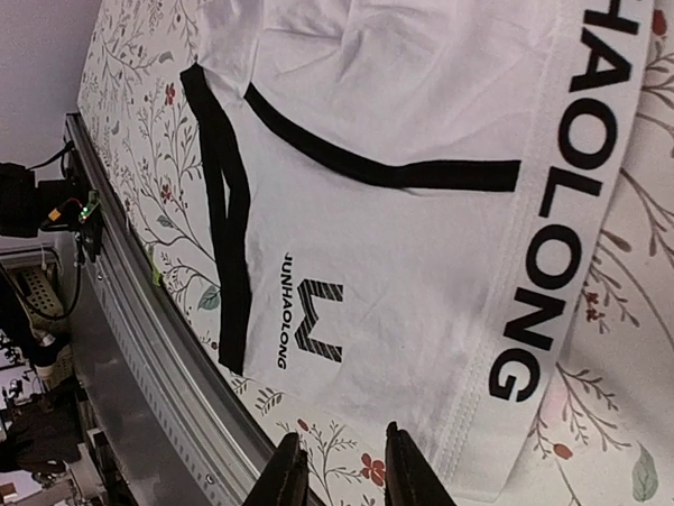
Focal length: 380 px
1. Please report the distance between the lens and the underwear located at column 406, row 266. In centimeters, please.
14.7 centimeters
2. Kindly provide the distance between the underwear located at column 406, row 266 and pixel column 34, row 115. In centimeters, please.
68.4 centimeters
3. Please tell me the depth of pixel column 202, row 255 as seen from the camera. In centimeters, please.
24.3 centimeters
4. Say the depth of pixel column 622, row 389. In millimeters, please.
97 millimeters
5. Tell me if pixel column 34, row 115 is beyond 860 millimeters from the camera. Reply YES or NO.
NO
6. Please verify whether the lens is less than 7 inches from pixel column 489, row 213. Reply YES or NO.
YES
